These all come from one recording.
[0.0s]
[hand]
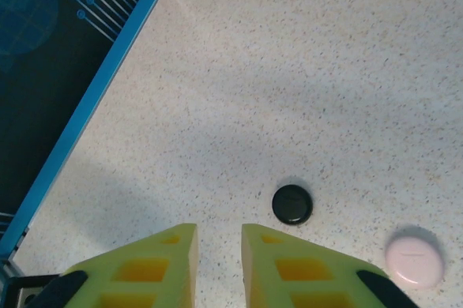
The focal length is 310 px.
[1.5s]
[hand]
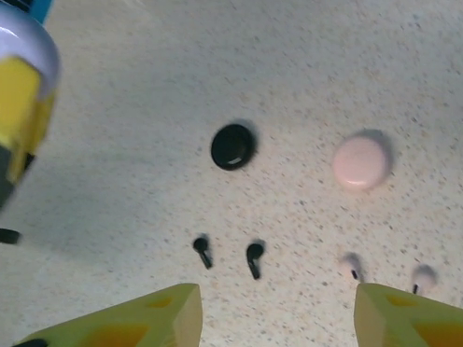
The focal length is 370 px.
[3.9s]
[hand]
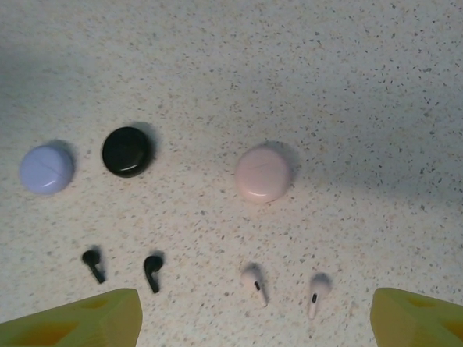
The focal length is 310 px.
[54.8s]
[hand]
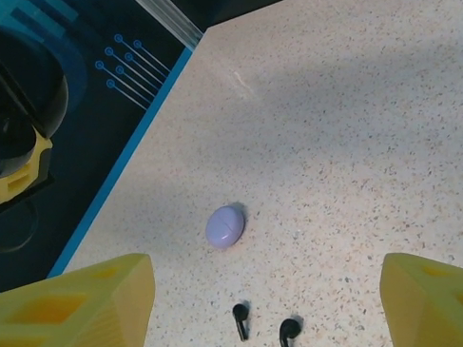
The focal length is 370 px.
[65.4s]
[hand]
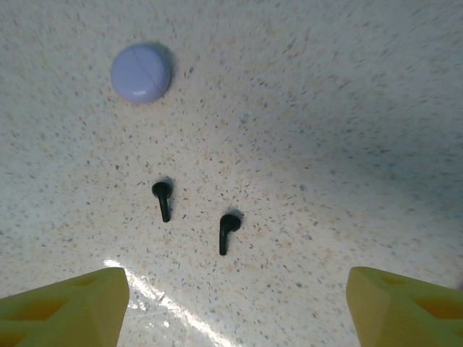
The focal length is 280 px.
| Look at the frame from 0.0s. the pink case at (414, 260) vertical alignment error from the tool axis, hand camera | down: 17.8 cm |
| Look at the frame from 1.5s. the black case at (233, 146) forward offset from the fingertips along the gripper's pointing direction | 27.0 cm |
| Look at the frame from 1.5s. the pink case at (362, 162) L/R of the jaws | right |
